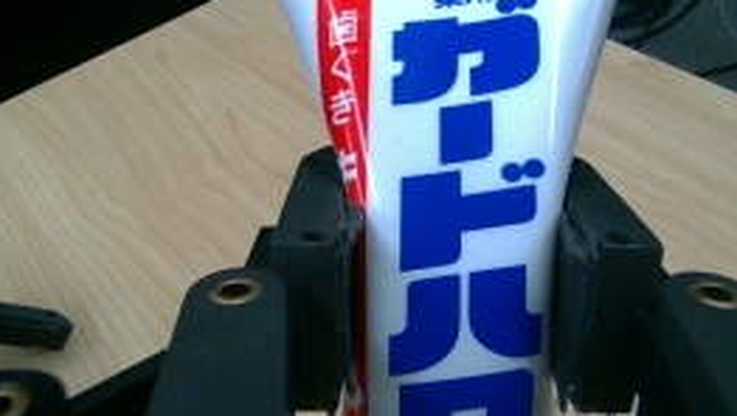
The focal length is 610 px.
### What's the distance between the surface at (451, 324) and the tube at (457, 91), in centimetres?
3.2 centimetres

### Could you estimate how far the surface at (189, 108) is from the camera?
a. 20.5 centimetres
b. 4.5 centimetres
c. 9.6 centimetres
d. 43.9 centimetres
d.

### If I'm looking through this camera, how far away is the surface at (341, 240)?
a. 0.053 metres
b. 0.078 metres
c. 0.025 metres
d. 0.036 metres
b.

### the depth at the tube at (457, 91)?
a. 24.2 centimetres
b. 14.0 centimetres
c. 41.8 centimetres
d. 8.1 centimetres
d.

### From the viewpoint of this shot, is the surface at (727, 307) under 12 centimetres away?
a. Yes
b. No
a.

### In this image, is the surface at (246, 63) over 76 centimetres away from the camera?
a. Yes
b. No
b.

